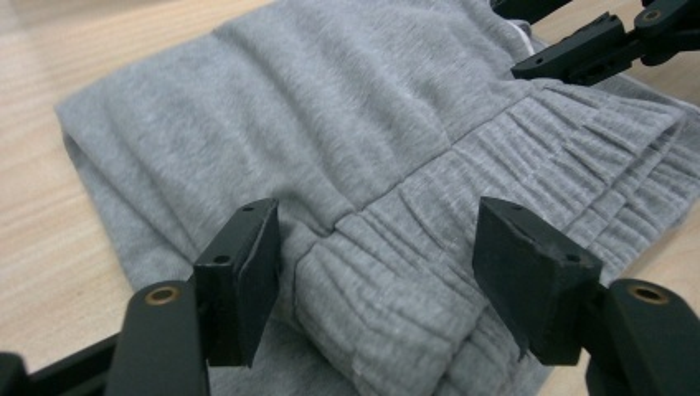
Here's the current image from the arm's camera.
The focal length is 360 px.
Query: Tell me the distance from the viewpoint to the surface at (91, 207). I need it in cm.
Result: Roughly 12.5 cm
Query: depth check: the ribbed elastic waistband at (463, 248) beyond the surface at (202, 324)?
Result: Yep
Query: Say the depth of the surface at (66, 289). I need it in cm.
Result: Roughly 11.5 cm
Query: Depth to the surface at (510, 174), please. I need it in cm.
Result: Roughly 11.0 cm
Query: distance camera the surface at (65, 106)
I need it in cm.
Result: Roughly 14.6 cm
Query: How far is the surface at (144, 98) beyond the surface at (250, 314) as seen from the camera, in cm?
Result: Roughly 6.6 cm
